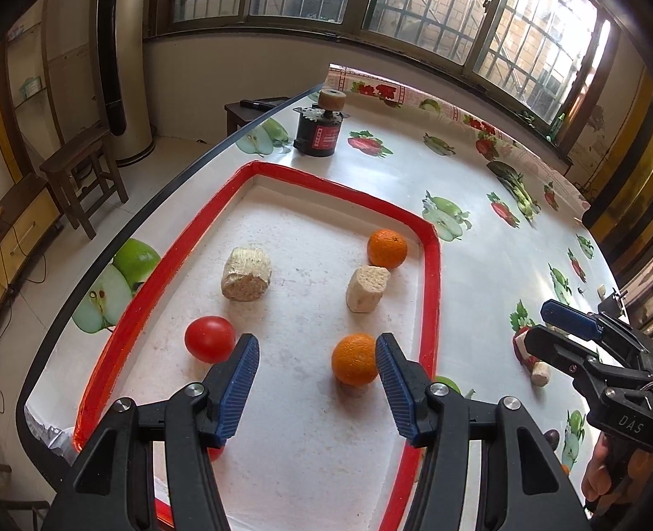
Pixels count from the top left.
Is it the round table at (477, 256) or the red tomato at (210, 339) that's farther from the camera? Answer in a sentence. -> Comparing the red tomato at (210, 339) and the round table at (477, 256), the more distant object is the round table.
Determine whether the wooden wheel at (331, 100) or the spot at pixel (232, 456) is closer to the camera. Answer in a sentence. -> Measured from the camera, the closer of the wooden wheel at (331, 100) and the spot at pixel (232, 456) is the spot at pixel (232, 456).
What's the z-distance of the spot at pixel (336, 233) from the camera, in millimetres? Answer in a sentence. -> Relative to the camera, the spot at pixel (336, 233) sits at a depth of 251 millimetres.
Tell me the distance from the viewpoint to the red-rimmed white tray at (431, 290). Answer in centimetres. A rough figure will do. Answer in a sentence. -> Looking through the camera, the red-rimmed white tray at (431, 290) is about 21 centimetres away.
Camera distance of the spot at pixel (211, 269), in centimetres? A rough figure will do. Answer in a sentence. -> In this image, the depth of the spot at pixel (211, 269) is roughly 20 centimetres.
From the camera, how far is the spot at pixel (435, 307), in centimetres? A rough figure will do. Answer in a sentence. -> The spot at pixel (435, 307) has a depth from the camera of 19 centimetres.
